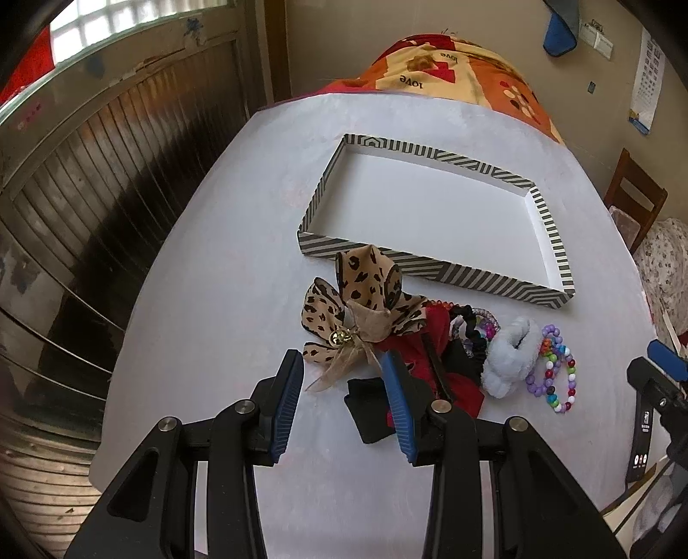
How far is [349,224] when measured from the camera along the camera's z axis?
30.6 cm

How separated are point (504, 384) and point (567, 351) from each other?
0.123m

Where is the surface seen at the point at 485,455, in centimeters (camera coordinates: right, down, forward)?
(4.4, 5.2, 6.1)

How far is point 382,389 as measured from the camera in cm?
19.6

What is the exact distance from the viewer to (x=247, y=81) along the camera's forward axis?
51.8cm

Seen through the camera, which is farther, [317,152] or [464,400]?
[317,152]

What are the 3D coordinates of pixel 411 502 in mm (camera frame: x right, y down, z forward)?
(57, 179, 162)

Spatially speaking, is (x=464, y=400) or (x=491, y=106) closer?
(x=464, y=400)

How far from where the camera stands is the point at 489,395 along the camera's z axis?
0.208 metres

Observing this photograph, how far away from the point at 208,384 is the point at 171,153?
424 mm

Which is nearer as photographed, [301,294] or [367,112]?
[301,294]

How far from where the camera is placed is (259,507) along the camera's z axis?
15.7 cm

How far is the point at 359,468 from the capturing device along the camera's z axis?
0.587 feet

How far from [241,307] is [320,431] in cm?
13.9

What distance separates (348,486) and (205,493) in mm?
127

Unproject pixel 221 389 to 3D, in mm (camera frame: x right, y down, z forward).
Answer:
(-110, 91, 208)

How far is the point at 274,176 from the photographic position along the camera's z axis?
0.355 meters

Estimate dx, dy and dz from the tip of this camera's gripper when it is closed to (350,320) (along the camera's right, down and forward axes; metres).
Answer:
(0.005, -0.009, 0.077)

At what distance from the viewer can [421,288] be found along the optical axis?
0.868 feet

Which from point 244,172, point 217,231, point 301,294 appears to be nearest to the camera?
point 301,294

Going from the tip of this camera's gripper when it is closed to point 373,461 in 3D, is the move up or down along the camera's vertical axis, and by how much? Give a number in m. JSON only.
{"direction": "down", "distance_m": 0.107}

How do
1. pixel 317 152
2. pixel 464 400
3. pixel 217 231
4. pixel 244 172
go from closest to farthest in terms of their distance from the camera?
pixel 464 400
pixel 217 231
pixel 244 172
pixel 317 152

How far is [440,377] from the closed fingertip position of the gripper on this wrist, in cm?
8.2

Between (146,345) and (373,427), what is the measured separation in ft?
0.797

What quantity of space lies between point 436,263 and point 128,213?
0.448m

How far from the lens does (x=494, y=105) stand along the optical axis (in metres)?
0.415

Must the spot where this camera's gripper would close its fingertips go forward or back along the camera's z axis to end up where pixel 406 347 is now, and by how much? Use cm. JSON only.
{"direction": "forward", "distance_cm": 5.1}
